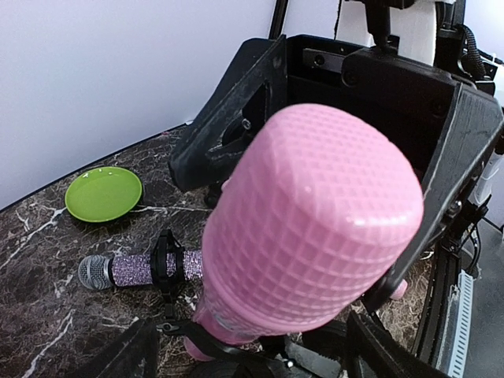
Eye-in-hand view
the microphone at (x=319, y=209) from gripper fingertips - 7 centimeters
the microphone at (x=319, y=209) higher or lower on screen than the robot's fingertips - higher
